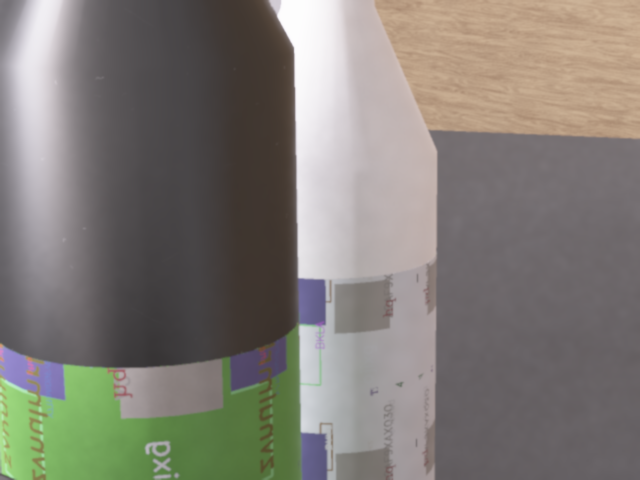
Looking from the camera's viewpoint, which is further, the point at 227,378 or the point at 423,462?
the point at 423,462

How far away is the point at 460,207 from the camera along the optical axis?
1270 mm

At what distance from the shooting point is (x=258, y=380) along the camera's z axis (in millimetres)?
379

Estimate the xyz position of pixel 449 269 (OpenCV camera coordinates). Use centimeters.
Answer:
(9.8, 2.2, 105.7)

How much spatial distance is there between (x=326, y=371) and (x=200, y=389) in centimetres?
11.0

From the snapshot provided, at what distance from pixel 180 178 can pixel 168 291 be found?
30 mm

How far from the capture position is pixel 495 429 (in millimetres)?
737

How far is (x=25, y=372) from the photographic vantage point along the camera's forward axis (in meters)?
0.374

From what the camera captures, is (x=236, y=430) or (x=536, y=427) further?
(x=536, y=427)

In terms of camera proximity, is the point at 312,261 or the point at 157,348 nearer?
the point at 157,348

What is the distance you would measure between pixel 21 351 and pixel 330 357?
12.9 centimetres

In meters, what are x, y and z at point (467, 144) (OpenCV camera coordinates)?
(0.169, -0.109, 1.597)

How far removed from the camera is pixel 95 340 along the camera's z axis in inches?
14.21

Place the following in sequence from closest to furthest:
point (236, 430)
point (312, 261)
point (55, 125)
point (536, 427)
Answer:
point (55, 125)
point (236, 430)
point (312, 261)
point (536, 427)

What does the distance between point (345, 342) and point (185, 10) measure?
15.6 centimetres

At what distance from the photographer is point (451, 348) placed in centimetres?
87.1

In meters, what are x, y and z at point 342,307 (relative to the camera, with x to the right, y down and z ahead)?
(0.008, 0.023, 0.467)

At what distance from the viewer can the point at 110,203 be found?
13.84 inches

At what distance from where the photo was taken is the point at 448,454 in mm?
705

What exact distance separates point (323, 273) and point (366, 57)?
0.074 meters

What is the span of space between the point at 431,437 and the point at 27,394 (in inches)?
7.03

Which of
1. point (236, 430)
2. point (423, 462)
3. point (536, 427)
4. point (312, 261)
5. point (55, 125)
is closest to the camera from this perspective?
point (55, 125)

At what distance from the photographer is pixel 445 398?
784mm
